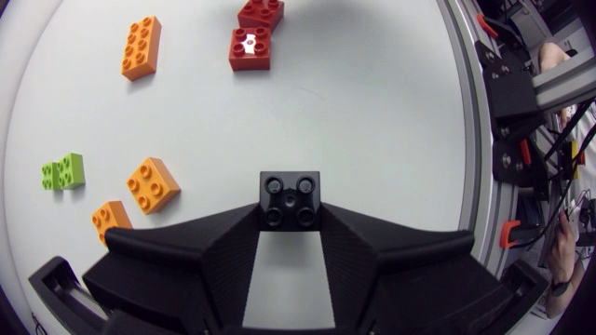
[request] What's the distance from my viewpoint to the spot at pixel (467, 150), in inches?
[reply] The camera is 6.3 in from the spot at pixel (467, 150).
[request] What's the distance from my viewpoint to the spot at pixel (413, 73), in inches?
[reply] The camera is 6.8 in from the spot at pixel (413, 73).
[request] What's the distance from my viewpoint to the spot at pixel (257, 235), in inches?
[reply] The camera is 4.1 in from the spot at pixel (257, 235).
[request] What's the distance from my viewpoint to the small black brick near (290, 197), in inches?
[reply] The camera is 4.4 in from the small black brick near (290, 197).
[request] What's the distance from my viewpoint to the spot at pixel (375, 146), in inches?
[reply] The camera is 6.3 in from the spot at pixel (375, 146).
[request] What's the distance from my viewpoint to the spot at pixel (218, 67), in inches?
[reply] The camera is 6.4 in from the spot at pixel (218, 67).
